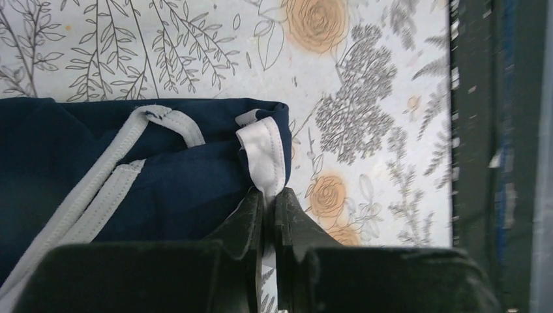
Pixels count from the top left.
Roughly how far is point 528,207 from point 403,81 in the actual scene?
207 millimetres.

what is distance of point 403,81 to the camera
188 millimetres.

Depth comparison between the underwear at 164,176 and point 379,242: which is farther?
Point 379,242.

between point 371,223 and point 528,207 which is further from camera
Point 528,207.

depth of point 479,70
217 millimetres.

